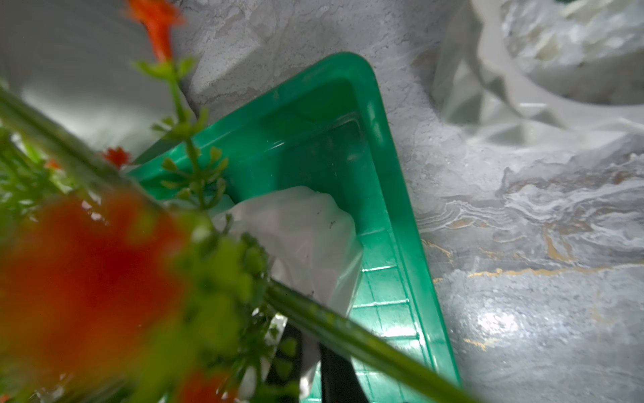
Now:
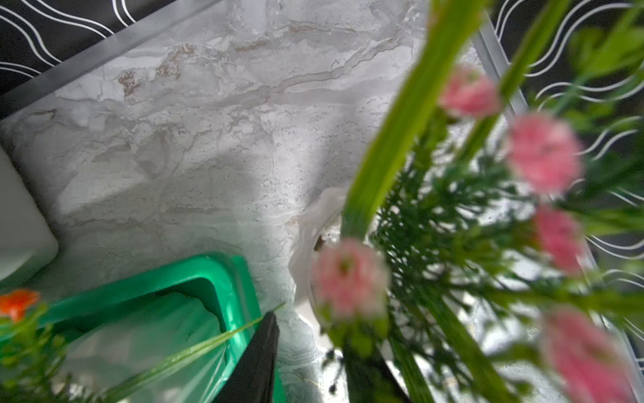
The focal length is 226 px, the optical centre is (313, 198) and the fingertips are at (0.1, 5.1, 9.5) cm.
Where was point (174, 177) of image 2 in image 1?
[286, 36]
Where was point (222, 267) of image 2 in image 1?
[361, 60]
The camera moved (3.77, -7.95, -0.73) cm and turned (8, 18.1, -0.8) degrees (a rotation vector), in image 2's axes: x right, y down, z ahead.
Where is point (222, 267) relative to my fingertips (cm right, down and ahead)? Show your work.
In image 1: (361, 60)
Lens distortion: small
Corrected for the turn = (361, 60) rotated by (-8, -18.1, 0.8) degrees = (289, 102)
Disparity in y = 102 - 267 = -165 px
Pixels from centre = 102 - 198 = -96 px
Depth = (focal length · move down - pixels from centre · move ahead) / disparity = (226 · (-7.95) - (-96) · (-0.73)) / (-165) = (-1796.7 - 70.08) / (-165) = -1866.78 / (-165) = 11.3 cm
Right of the camera ≈ -4.5 cm
Down from the camera ≈ 3.2 cm
From the fingertips = (right, down, depth) - fingertips = (-4.5, 3.2, 11.3) - (0.1, 5.1, 9.5) = (-4.6, -1.9, 1.8) cm
Between the fingers? no
